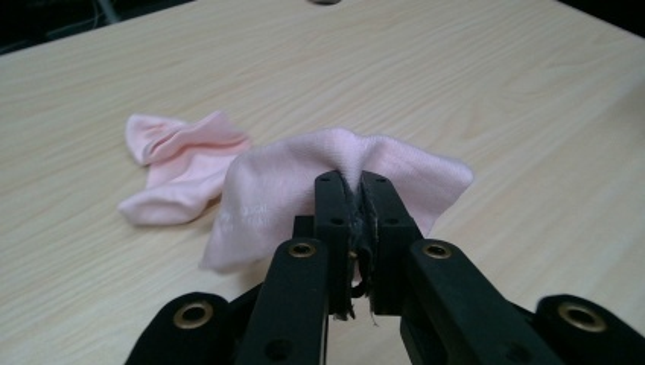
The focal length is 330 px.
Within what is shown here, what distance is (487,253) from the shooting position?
22.5 cm

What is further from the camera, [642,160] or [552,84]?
[552,84]

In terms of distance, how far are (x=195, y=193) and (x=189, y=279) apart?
5.6 centimetres

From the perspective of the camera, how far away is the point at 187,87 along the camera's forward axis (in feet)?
1.044

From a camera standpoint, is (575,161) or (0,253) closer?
(0,253)

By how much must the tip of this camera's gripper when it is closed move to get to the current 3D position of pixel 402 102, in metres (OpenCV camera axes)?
(0.066, -0.084, 0.200)

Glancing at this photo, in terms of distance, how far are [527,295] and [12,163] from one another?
38.8cm

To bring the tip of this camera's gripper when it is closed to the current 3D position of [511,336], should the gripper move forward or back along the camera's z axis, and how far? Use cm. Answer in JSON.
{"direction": "back", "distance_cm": 6.4}

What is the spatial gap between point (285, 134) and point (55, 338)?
0.666ft

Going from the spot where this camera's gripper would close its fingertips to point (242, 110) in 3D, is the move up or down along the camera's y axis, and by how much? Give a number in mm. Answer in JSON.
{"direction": "up", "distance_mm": 74}

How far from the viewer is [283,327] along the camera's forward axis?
0.052 meters

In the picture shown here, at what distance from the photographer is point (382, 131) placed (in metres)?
0.291

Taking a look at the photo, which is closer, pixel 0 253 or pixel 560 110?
pixel 0 253

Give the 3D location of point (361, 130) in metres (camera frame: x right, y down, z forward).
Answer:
(0.034, -0.046, 0.291)

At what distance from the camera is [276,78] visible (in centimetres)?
33.0

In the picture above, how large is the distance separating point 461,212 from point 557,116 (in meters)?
0.159

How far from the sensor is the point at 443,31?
0.389 m

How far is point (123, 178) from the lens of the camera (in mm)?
254

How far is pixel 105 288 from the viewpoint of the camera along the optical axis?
20.5 cm

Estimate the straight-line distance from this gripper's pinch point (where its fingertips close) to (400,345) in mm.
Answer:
121

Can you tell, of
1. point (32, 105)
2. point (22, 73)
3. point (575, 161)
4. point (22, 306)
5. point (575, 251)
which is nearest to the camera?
point (22, 306)

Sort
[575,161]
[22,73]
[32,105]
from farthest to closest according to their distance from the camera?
[22,73] → [32,105] → [575,161]

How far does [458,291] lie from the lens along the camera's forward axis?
0.194 ft

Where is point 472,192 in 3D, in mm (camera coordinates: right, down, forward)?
(115, 7, 254)

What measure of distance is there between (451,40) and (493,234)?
0.250 metres

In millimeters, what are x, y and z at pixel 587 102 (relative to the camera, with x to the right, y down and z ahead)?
(261, -79, 322)

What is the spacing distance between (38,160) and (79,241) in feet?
0.304
